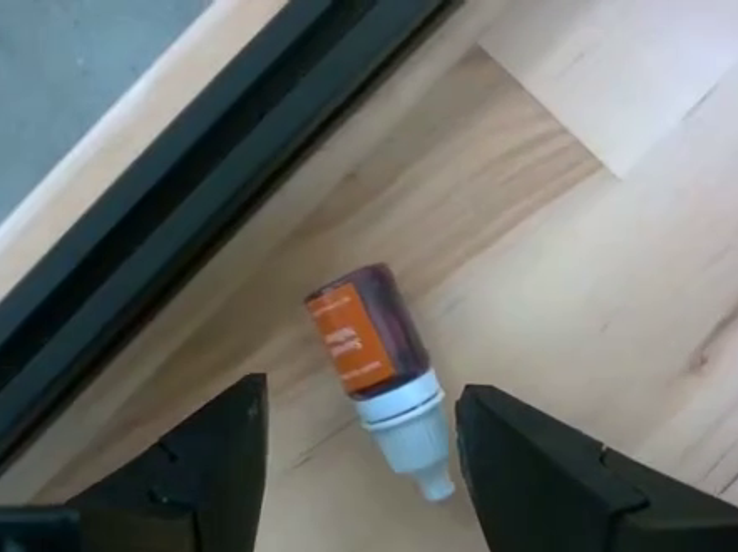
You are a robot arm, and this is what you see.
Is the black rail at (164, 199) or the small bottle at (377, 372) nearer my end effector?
the small bottle
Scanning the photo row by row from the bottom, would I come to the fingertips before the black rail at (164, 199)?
yes
